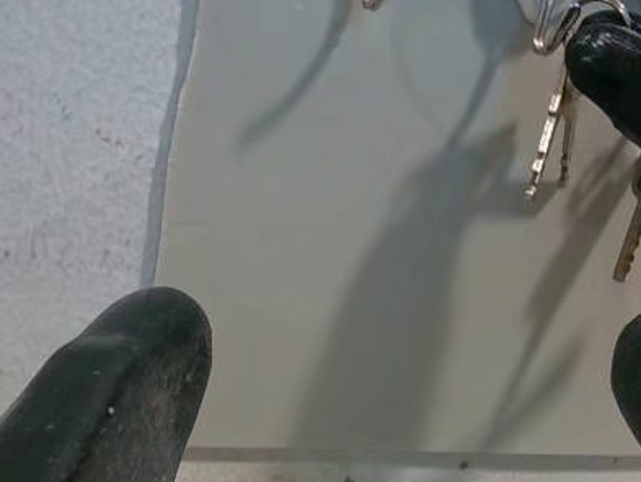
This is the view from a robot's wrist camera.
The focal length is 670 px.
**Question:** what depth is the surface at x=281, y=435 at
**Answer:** Approximately 0.261m.

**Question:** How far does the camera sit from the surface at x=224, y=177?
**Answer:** Approximately 0.225m.

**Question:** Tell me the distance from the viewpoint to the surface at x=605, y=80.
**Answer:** Approximately 0.197m.

